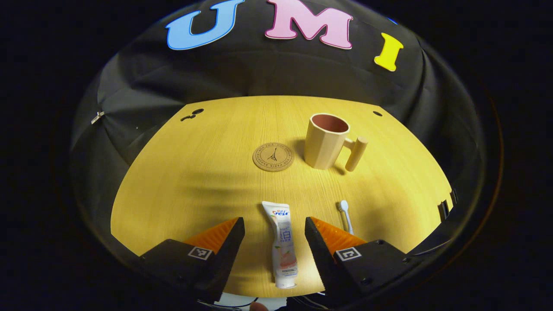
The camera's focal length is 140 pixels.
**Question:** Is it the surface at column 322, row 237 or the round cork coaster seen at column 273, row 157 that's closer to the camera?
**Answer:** It looks like the surface at column 322, row 237 is nearer.

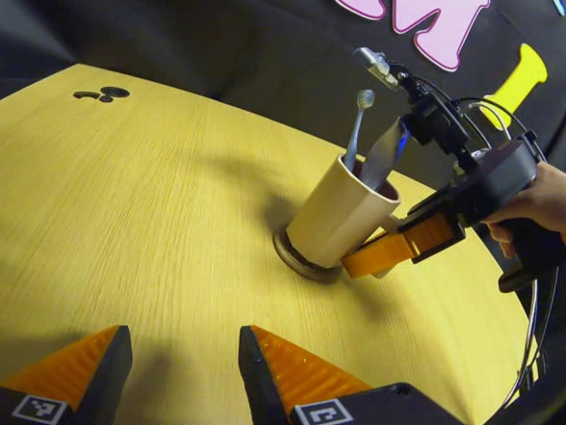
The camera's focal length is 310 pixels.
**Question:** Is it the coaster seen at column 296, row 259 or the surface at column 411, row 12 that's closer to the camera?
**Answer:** It looks like the coaster seen at column 296, row 259 is nearer.

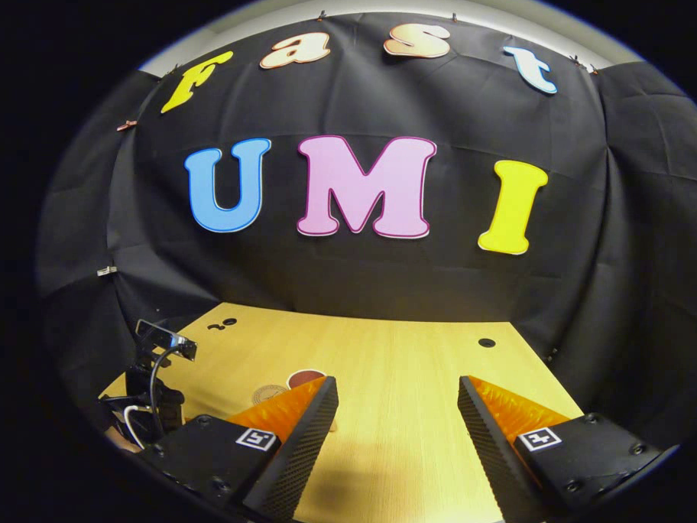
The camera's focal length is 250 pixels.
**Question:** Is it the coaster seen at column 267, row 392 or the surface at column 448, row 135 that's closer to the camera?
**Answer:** It looks like the coaster seen at column 267, row 392 is nearer.

